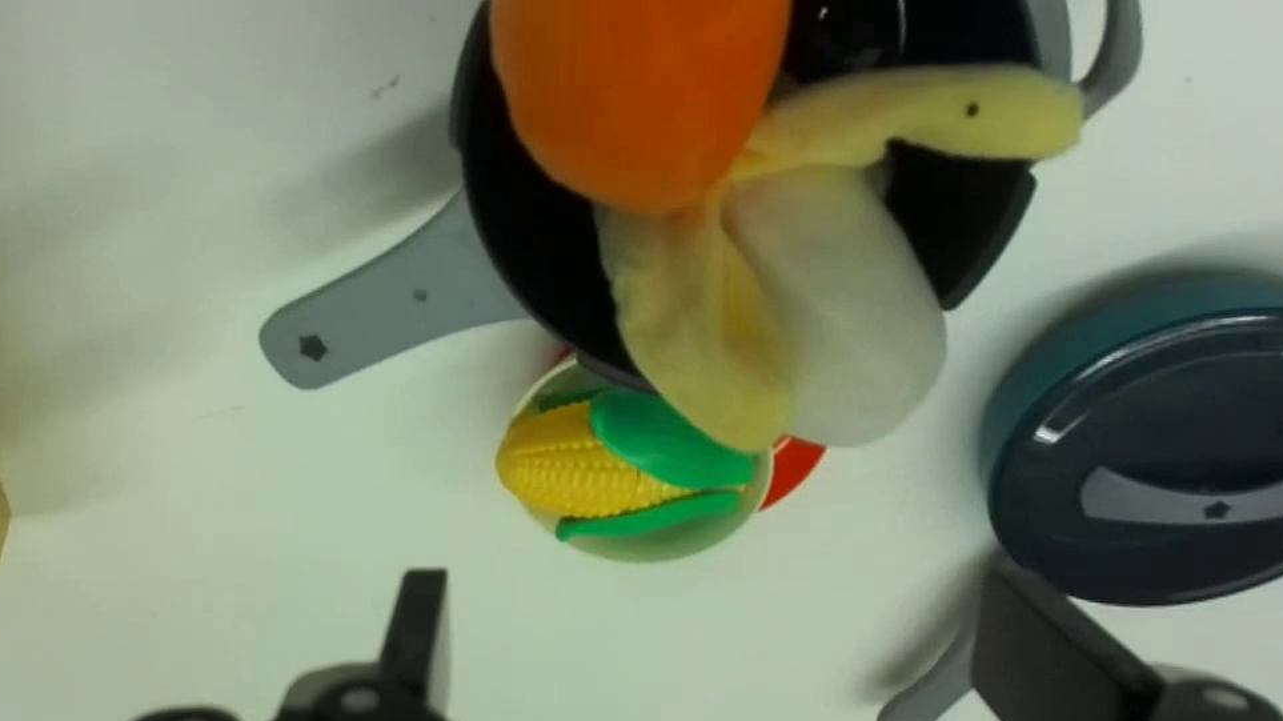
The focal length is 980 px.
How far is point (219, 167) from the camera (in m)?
0.302
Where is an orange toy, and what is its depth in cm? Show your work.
Pixel: (633, 75)
Edges: (510, 107), (764, 107)
Apparent size = 764 - 510 = 254 px
True size ≈ 4.5 cm
Distance from the camera = focal length * true size / apparent size = 980 * 4.5 / 254 = 17.4 cm
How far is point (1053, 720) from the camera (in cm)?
13.7
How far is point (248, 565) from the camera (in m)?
0.403
